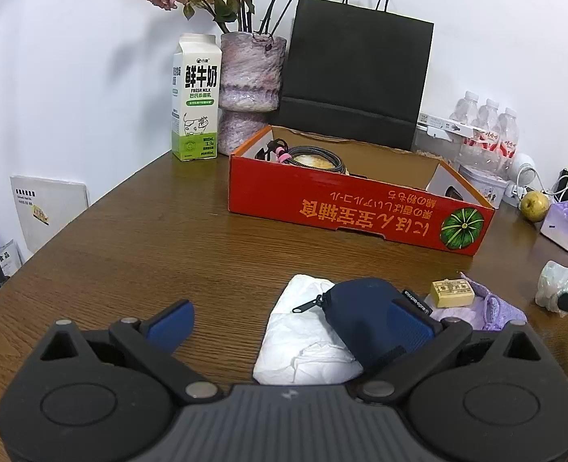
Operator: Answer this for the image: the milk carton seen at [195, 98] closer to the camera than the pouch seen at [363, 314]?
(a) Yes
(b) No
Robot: b
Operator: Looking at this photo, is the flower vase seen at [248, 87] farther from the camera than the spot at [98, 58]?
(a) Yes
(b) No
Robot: b
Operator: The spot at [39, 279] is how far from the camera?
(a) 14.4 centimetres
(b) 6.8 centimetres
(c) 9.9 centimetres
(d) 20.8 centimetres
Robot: d
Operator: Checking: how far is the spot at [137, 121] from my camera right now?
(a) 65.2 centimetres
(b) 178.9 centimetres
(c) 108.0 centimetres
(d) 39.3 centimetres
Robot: a
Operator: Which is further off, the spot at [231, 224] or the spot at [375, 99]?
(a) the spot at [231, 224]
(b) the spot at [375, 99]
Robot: b
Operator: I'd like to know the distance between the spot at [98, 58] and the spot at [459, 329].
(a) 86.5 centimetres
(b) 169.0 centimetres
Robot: a
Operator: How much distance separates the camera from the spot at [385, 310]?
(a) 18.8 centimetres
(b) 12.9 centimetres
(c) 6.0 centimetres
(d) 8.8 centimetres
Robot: a
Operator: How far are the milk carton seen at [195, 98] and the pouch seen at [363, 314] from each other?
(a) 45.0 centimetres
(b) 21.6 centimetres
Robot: a
